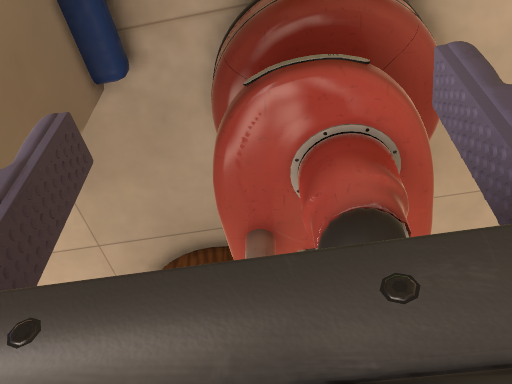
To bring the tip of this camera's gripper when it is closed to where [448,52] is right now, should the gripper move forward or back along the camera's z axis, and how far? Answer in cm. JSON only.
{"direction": "back", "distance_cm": 1.8}

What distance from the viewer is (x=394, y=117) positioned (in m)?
0.677

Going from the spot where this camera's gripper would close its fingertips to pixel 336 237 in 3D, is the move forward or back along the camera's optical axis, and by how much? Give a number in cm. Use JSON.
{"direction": "forward", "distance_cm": 41.6}

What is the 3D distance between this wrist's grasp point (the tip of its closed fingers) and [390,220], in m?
0.450

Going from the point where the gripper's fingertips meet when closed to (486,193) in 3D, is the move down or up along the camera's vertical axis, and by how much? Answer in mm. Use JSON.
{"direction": "down", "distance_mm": 27}

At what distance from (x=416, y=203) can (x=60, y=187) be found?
2.339 feet

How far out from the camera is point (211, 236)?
4.602 ft

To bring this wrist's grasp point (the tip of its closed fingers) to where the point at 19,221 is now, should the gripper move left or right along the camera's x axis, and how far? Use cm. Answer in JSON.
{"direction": "left", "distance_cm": 5.6}

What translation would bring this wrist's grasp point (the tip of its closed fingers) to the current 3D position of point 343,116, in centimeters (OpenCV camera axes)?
(12.4, -7.9, 52.4)

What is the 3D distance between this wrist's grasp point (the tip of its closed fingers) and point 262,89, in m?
0.521

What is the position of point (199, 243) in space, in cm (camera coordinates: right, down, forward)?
(-16.7, 15.2, 142.1)

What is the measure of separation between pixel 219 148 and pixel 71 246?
0.892 metres

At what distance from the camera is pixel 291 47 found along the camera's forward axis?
2.843 ft

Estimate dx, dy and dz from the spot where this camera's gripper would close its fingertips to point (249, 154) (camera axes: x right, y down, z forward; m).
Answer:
(-0.008, -0.030, 0.566)

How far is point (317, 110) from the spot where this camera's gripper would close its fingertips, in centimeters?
53.4

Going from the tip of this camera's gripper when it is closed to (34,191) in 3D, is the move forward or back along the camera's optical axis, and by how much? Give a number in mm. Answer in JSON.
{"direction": "back", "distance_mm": 24}

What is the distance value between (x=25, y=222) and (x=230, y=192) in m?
0.643

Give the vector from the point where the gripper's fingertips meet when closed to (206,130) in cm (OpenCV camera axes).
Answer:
(-11.9, -12.4, 102.4)

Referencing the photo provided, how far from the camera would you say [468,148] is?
0.396 feet

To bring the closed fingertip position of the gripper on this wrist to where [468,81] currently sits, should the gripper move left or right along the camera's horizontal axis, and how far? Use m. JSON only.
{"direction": "right", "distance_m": 0.054}
